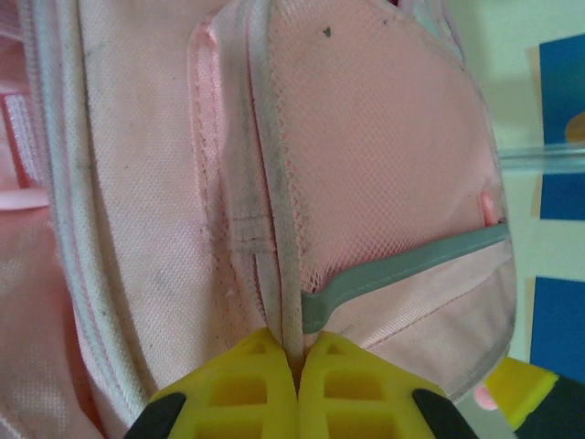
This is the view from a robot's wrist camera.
What's the camera's distance to the spot at pixel (x=352, y=123) in meters? Digits only.
=> 0.106
From the camera, how far is the spot at pixel (x=534, y=253) in meters? Digits only.
=> 0.647
checking depth order, the spot at pixel (x=154, y=198) or the spot at pixel (x=462, y=423) nearer the camera?
=> spot at pixel (x=462, y=423)
